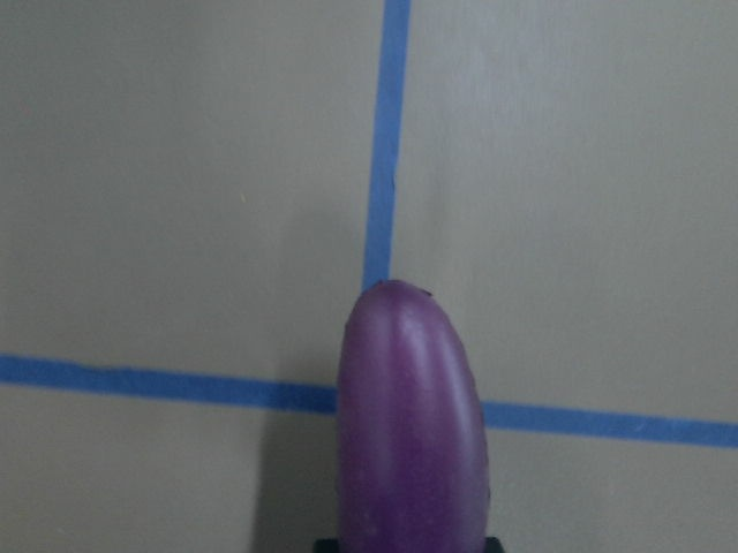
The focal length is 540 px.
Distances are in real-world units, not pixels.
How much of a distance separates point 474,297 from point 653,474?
0.330 feet

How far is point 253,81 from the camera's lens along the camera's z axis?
199 millimetres

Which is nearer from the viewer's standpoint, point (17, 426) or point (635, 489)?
point (17, 426)

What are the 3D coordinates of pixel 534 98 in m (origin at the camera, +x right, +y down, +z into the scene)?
(0.065, -0.071, 0.210)

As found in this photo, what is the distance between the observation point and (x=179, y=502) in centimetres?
19.0

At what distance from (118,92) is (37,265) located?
0.223 ft

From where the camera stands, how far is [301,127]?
200 mm

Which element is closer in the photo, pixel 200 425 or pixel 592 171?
pixel 200 425

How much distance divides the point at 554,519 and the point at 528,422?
0.127 feet

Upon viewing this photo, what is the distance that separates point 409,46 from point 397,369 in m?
0.132

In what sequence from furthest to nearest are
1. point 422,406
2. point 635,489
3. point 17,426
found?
point 635,489
point 17,426
point 422,406

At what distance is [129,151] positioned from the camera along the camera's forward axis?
193 millimetres

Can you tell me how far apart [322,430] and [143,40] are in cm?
15.7

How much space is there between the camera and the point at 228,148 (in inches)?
7.75

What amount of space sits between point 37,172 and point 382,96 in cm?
12.7

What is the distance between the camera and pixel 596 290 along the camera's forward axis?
0.211 metres

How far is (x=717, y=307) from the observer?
0.216 metres

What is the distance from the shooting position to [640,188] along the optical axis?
21.4 centimetres

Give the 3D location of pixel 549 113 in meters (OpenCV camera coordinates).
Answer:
(0.071, -0.065, 0.211)

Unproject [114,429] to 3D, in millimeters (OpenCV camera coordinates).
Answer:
(-90, 53, 189)

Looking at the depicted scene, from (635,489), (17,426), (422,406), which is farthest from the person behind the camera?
(635,489)

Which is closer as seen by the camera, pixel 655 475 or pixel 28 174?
pixel 28 174

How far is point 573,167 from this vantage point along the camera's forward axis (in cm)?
21.1
